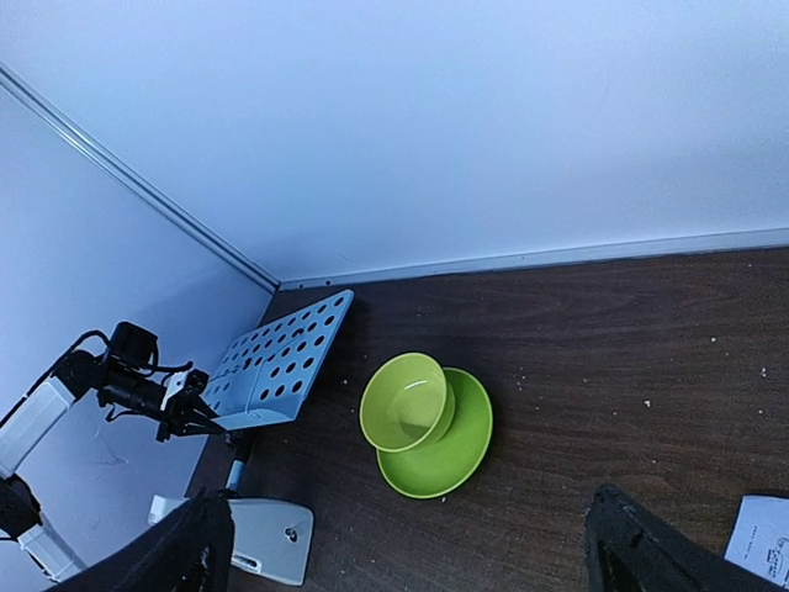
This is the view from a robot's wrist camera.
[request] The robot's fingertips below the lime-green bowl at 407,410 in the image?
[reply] yes
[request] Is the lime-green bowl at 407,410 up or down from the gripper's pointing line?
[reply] down
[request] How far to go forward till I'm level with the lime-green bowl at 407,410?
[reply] about 320 millimeters
